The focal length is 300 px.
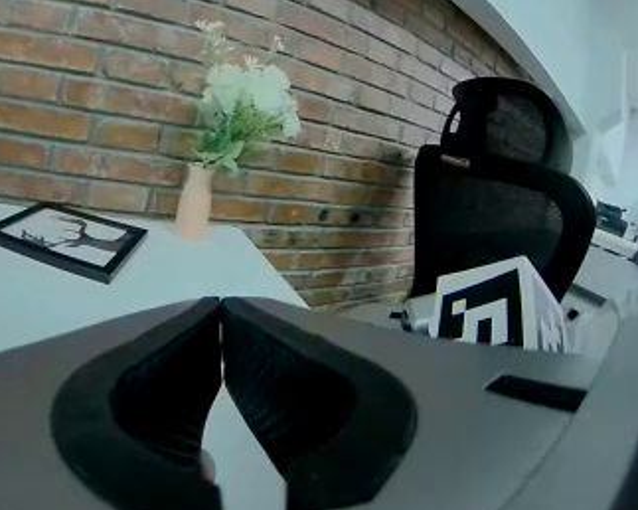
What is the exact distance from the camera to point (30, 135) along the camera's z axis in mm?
295

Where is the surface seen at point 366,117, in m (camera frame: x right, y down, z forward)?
(0.127, -0.314, 0.678)

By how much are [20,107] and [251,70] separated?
383mm

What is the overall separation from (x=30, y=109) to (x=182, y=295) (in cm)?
38.3

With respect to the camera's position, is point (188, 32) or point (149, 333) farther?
point (188, 32)

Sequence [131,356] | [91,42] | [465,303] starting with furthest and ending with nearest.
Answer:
[91,42]
[465,303]
[131,356]

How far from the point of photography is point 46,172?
13.34 inches

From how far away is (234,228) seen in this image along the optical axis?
0.587 metres

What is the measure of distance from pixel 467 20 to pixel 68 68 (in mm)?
1117

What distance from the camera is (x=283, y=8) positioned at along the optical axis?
0.441 metres

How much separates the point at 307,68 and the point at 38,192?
1.877 feet

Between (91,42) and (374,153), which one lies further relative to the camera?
(374,153)

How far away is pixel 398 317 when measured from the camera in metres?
0.258

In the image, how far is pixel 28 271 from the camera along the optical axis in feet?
0.808

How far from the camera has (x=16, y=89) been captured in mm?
246

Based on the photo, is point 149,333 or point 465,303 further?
point 465,303

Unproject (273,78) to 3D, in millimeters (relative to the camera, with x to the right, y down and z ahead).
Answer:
(-45, -211, 315)

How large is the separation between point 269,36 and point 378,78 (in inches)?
12.07

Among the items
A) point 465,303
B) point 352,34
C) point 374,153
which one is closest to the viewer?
point 465,303

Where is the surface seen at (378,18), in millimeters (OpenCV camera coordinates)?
(180, -528, 578)

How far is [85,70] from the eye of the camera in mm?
298

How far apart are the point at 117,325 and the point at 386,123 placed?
772 millimetres

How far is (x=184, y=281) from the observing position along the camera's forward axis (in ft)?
1.221
